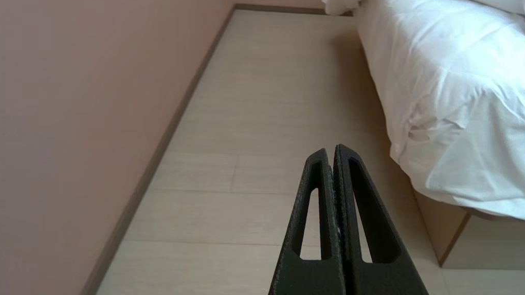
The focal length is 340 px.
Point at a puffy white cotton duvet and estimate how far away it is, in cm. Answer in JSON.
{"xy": [510, 140], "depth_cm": 57.1}
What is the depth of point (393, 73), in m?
0.782
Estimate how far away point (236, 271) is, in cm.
86.0
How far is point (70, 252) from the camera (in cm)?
69.7
